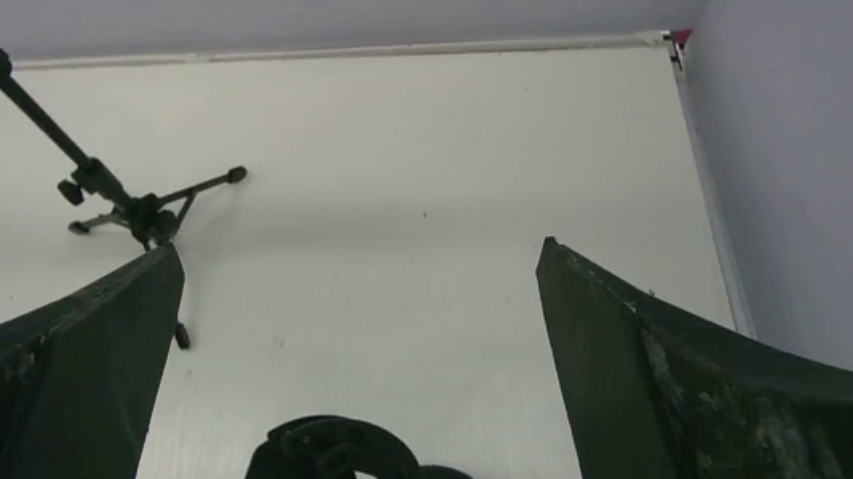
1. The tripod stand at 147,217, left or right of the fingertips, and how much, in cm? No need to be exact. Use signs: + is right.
-20
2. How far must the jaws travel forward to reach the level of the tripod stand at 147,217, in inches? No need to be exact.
9
